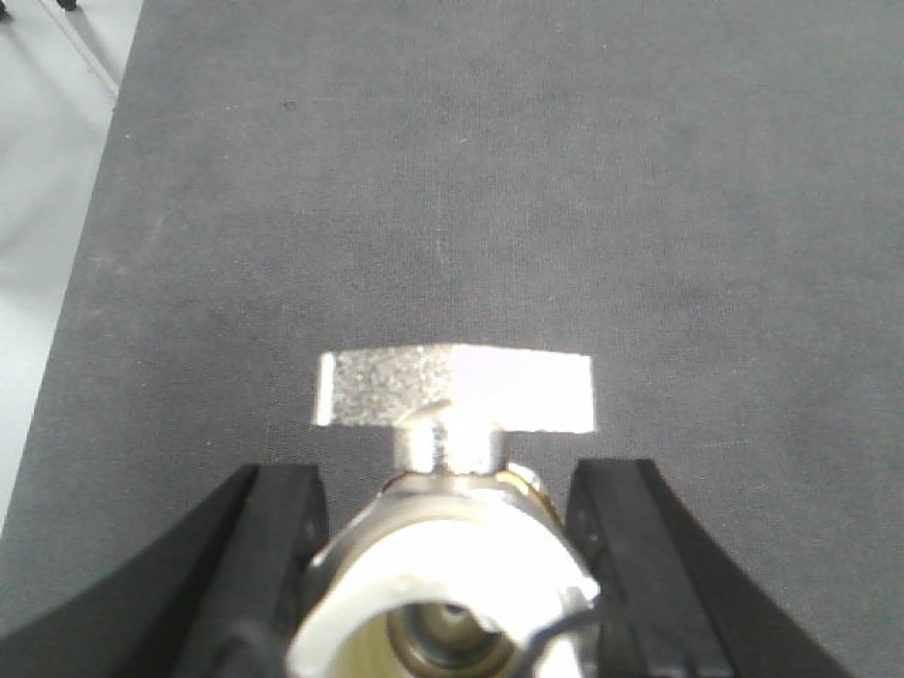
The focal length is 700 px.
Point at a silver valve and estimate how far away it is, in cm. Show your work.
Position in the image: (449, 399)
Edge pixels: (454, 343), (454, 472)
Apparent size = 472 - 343 = 129 px
Real size ≈ 2.0 cm
Distance from the camera = focal length * real size / apparent size = 700 * 2.0 / 129 = 10.9 cm
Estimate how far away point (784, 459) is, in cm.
36.9
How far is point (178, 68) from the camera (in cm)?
54.0
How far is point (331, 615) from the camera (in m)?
0.086
